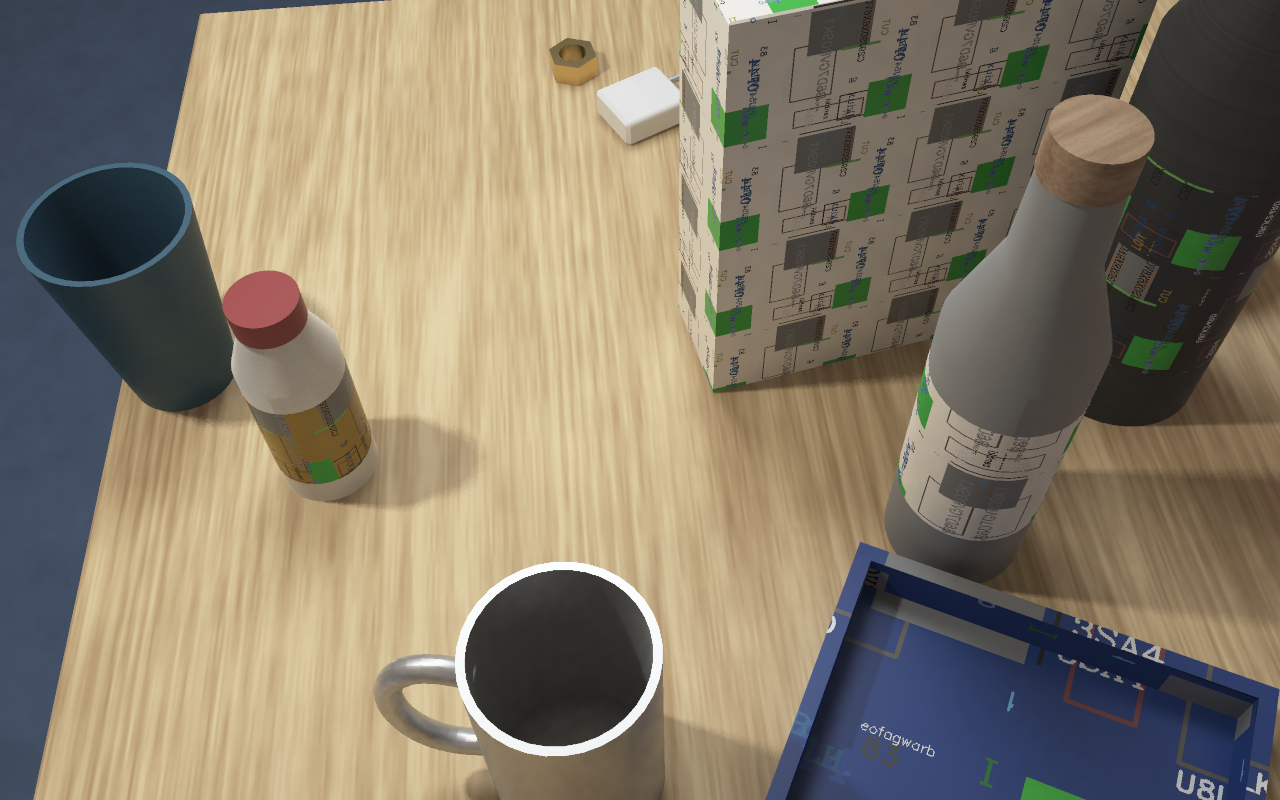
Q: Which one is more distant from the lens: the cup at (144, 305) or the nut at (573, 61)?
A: the nut
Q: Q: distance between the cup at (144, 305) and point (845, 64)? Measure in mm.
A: 308 mm
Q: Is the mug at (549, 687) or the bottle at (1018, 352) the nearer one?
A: the bottle
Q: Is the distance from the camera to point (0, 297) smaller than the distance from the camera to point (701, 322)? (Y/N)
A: N
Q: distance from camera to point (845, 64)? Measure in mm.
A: 437 mm
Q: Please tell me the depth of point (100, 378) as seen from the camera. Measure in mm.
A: 1434 mm
